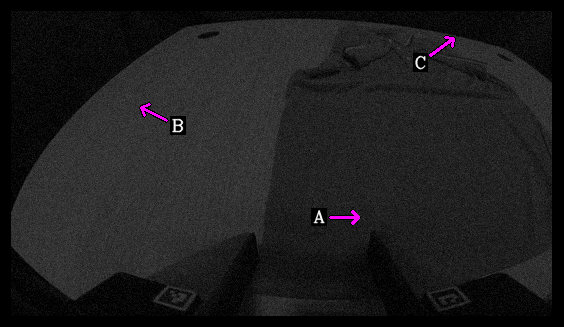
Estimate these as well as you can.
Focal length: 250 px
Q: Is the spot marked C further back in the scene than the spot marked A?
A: yes
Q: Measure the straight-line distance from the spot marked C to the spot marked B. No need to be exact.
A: Somewhere around 73 cm.
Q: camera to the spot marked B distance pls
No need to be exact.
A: It's about 28 cm away.
